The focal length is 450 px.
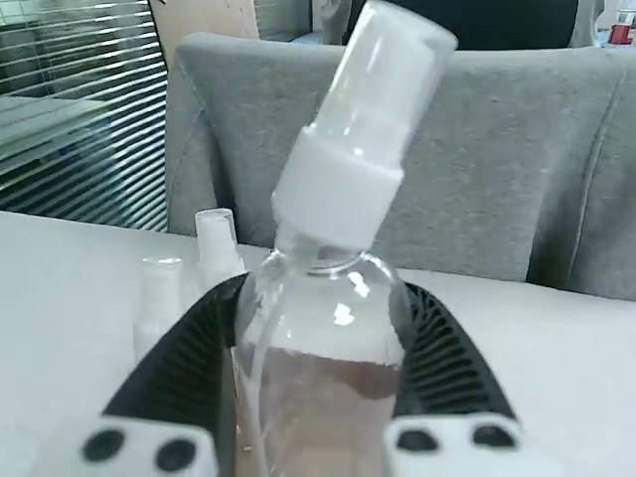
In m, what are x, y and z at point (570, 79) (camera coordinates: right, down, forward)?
(0.166, -0.109, 0.307)

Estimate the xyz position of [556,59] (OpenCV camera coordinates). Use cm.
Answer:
(15.9, -12.5, 31.3)

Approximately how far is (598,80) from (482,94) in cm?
7.6

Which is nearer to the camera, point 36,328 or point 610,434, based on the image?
point 610,434

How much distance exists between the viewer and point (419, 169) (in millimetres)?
351

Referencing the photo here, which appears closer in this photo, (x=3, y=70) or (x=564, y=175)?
(x=564, y=175)

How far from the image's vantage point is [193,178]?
44.9 cm

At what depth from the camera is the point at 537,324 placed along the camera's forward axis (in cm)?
35.7

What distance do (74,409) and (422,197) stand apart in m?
0.297

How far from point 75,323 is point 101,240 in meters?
0.141

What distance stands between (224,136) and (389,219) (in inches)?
6.64

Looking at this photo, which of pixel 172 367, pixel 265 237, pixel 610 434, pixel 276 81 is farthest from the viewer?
pixel 265 237

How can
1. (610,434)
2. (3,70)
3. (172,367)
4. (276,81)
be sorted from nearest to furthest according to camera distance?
(172,367) < (610,434) < (276,81) < (3,70)

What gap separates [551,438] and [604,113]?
0.219m

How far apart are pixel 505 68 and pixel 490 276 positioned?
0.167 m

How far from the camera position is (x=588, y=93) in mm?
307

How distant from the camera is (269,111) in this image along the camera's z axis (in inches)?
14.73

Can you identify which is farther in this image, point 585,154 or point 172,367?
point 585,154

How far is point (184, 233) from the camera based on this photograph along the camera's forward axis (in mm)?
493

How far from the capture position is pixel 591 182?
0.339 metres

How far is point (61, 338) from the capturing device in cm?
37.0

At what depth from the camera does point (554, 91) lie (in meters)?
0.309

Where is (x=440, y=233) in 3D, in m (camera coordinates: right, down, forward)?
(0.094, -0.005, 0.372)
